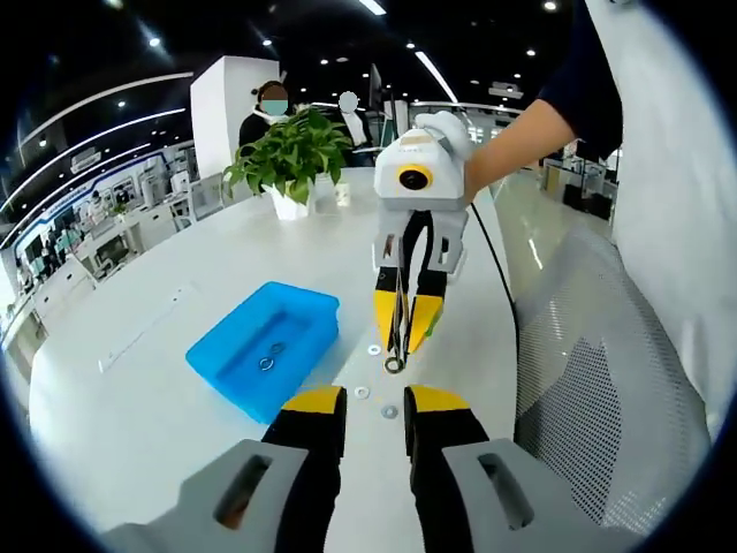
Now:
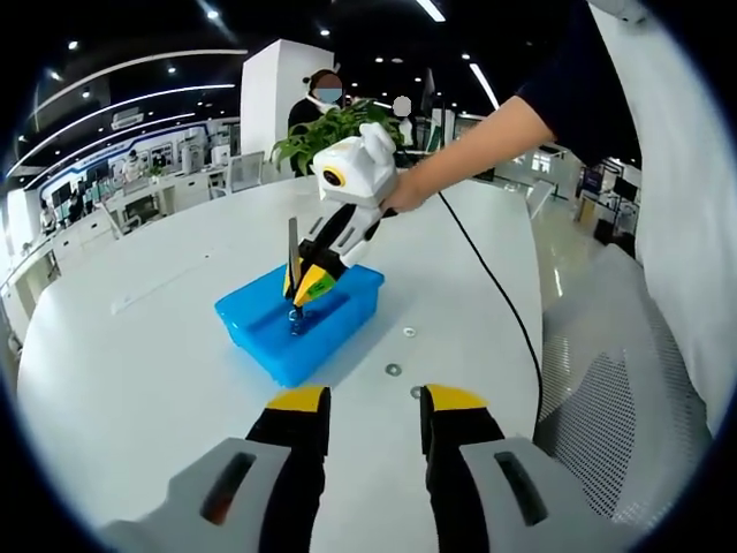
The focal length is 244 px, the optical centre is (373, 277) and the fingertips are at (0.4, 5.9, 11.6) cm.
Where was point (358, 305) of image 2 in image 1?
[320, 331]
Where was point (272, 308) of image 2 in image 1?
[241, 345]
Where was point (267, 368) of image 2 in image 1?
[243, 407]
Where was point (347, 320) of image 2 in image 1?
[312, 348]
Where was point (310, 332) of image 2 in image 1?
[278, 365]
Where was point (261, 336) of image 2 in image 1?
[234, 377]
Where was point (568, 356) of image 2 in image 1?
[543, 344]
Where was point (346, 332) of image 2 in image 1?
[312, 360]
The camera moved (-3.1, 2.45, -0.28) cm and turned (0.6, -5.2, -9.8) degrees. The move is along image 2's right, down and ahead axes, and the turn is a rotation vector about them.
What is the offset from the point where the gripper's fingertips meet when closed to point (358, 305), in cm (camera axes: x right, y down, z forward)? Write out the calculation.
Same point in image 1: (320, 331)
Lens distortion: too large to triangulate
Depth by eye ≈ 26.3 cm
Right of the camera = (x - centre x) * depth / focal length = (358 - 373) * 26.3 / 244 = -1.6 cm
Down from the camera = (y - centre y) * depth / focal length = (305 - 277) * 26.3 / 244 = 3.0 cm
Offset = (right, down, depth) - fingertips = (-1.6, 3.0, 26.3) - (0.4, 5.9, 11.6) = (-2.0, -2.9, 14.7) cm
Between the fingers? no
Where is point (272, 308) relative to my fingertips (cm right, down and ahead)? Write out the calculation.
Same point in image 1: (241, 345)
Lens distortion: too large to triangulate
Depth by eye ≈ 29.2 cm
Right of the camera ≈ -13.0 cm
Down from the camera ≈ 3.9 cm
Offset = (right, down, depth) - fingertips = (-13.0, 3.9, 29.2) - (0.4, 5.9, 11.6) = (-13.4, -2.0, 17.6) cm
Between the fingers? no
